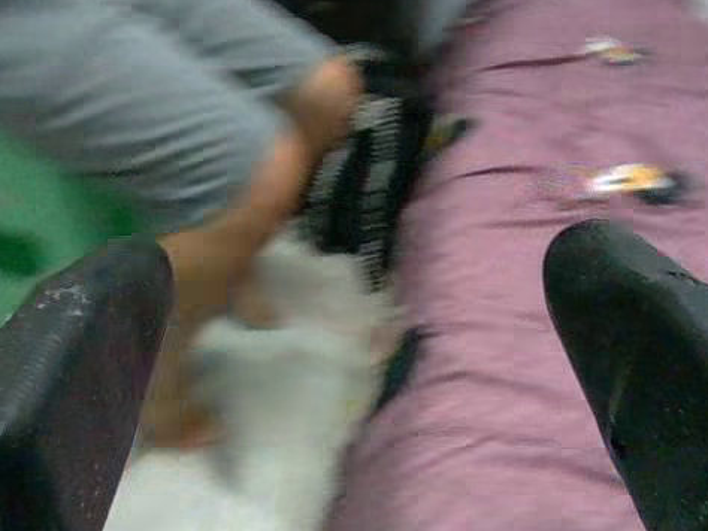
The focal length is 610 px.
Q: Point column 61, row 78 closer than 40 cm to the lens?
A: Nope.
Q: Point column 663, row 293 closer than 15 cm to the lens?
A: Yep.
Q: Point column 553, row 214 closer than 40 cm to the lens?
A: Nope.
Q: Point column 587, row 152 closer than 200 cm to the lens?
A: Yep.
